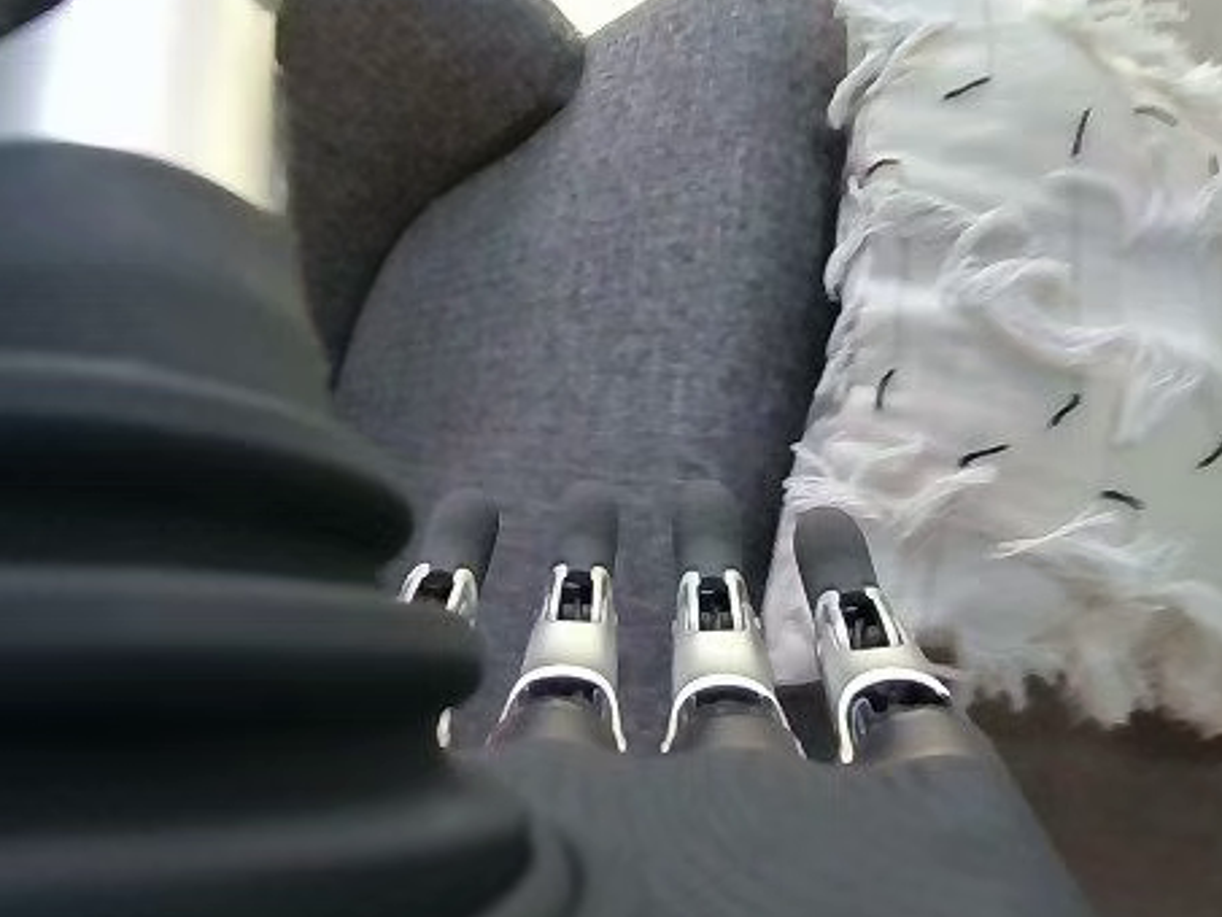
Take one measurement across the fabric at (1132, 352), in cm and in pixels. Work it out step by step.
Real size ≈ 35.7 cm
Opposite edges: (1042, 678), (1212, 64)
Size in the image = √((1212 - 1042)² + (678 - 64)²) = 637 px
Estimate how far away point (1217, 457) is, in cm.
39.5
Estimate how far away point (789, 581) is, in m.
0.412
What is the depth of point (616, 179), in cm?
56.1
